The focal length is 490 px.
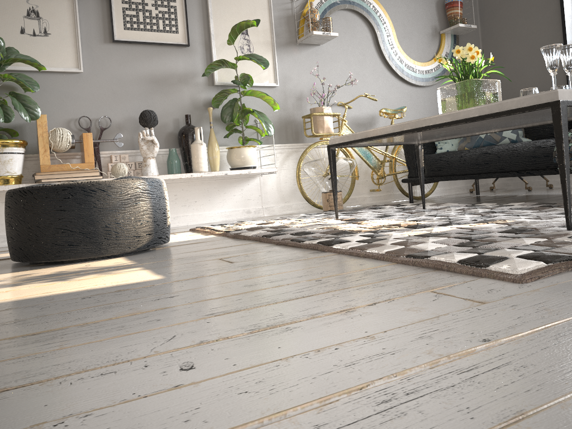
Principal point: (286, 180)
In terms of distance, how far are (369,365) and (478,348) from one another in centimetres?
16

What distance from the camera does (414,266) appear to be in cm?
139

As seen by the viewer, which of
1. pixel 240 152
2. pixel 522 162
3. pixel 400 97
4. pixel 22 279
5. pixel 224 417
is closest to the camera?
pixel 224 417

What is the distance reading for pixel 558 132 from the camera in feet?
5.55

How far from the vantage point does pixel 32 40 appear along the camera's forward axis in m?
3.35

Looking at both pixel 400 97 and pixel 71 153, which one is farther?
pixel 400 97

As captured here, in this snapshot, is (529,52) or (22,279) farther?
(529,52)

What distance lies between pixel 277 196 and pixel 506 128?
6.72 ft

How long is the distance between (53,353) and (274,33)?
372 centimetres

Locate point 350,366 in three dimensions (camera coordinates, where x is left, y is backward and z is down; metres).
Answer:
(-0.09, -0.68, 0.26)

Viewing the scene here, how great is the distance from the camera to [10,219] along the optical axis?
2120 millimetres

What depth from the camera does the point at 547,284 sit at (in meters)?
1.06

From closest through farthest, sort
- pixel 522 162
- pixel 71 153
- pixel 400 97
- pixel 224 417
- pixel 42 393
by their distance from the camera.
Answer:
pixel 224 417, pixel 42 393, pixel 522 162, pixel 71 153, pixel 400 97

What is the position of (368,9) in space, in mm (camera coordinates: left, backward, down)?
(-790, -4709, -1634)

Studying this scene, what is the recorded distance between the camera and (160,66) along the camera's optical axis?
12.4ft

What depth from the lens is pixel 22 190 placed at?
6.83 ft

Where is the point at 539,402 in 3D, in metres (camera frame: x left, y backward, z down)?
(-0.28, -0.54, 0.24)

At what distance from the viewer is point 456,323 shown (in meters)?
0.83

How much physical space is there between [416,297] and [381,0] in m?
4.34

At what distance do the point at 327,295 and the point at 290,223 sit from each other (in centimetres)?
189

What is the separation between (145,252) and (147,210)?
0.19m

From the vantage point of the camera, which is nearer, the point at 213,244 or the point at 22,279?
the point at 22,279

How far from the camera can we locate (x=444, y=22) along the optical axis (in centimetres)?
523
